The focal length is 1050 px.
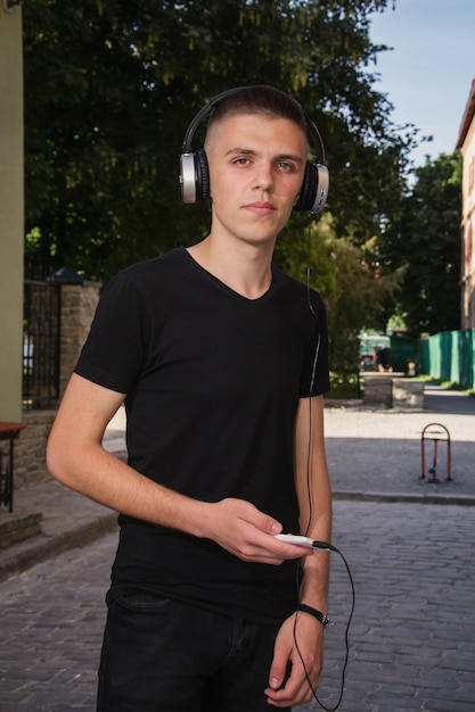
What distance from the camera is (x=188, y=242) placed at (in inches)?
874

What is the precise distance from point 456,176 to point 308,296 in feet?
194

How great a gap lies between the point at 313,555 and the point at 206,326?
592 mm

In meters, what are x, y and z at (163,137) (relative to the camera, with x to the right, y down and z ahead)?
(-1.38, -4.09, 19.53)

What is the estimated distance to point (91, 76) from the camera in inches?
758

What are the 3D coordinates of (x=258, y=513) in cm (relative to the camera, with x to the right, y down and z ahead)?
(4, 31, 204)

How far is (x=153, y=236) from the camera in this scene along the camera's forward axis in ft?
72.4

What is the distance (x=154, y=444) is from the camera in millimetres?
2238

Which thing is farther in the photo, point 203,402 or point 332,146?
point 332,146

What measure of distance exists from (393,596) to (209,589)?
567 centimetres

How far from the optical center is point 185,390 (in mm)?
2225

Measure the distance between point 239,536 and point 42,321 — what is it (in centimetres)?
1220

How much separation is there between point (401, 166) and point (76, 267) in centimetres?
747

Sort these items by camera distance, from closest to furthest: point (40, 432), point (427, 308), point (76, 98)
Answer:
point (40, 432)
point (76, 98)
point (427, 308)

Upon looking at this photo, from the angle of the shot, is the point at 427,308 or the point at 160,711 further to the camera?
the point at 427,308

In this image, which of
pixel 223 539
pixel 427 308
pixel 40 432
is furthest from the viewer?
pixel 427 308

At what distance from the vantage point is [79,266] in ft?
77.0

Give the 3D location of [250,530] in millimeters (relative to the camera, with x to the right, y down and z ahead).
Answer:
(24, 338, 2023)

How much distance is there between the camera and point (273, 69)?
1875 centimetres

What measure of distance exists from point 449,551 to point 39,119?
13494 millimetres

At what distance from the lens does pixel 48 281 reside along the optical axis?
14000mm

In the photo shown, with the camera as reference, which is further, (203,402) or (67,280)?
(67,280)

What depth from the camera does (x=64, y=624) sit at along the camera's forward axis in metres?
6.77
